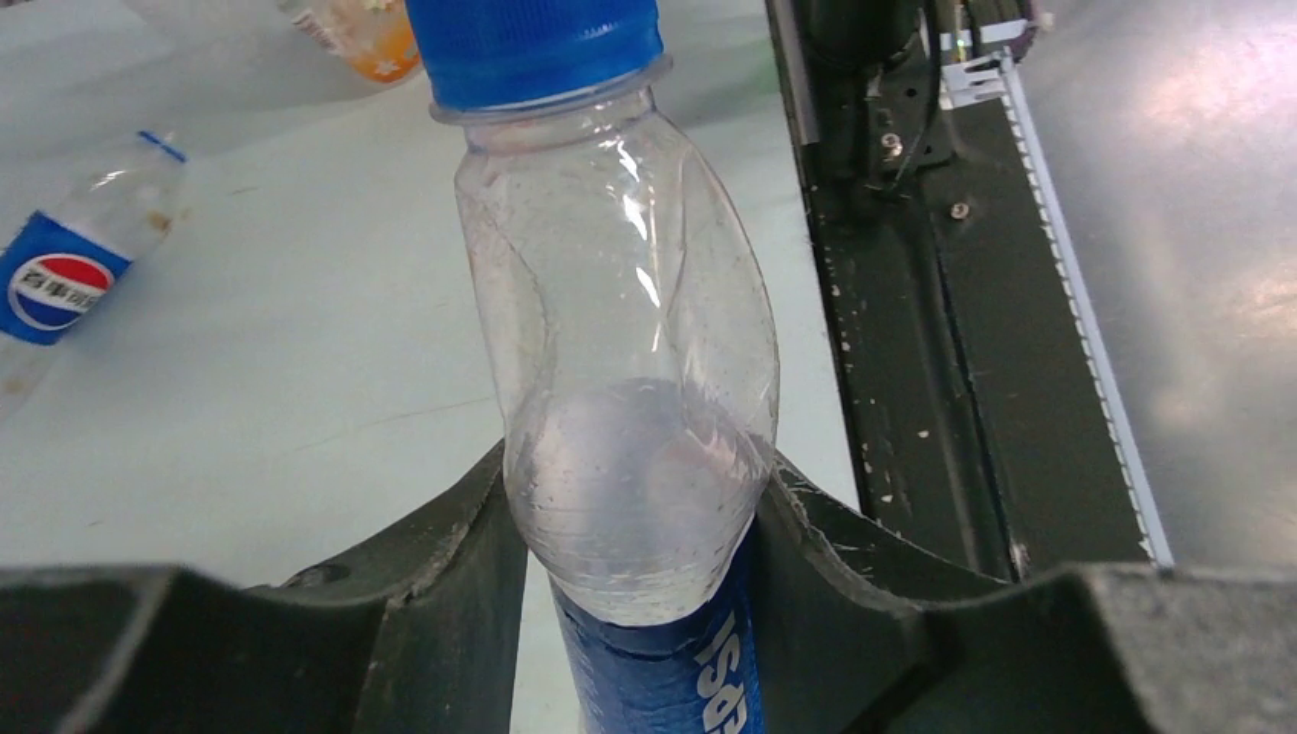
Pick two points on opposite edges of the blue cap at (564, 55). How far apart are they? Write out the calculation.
Physical span ≈ 2.9 cm
Edges: (422, 55), (659, 55)
Apparent span = 659 − 422 = 237 px
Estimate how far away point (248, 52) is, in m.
0.512
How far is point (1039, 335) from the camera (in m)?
0.340
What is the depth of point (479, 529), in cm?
9.1
